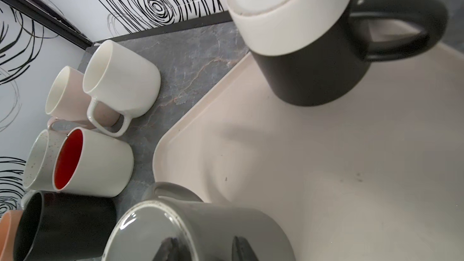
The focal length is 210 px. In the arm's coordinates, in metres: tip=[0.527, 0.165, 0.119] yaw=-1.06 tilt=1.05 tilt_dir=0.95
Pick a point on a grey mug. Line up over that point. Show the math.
Grey mug: at (204, 253)
Spot straight below the gripper: (202, 247)
Error right in the image ≈ 0.003 m
Error up in the image ≈ -0.002 m
Image right, in the arm's axes = (cos(yaw), sin(yaw)) = (cos(-1.06), sin(-1.06)) = (0.489, -0.872)
Image up, in the arm's axes = (-sin(yaw), cos(yaw)) = (0.872, 0.489)
Move = error right · image right + error up · image up = 0.003 · (0.489, -0.872) + (-0.002) · (0.872, 0.489) = (0.000, -0.004) m
Target = tip + move = (0.527, 0.165) + (0.000, -0.004) = (0.527, 0.161) m
Length of the move = √(0.000² + (-0.004)²) = 0.004 m
Already lined up (within 0.02 m)? 0.004 < 0.02, so yes
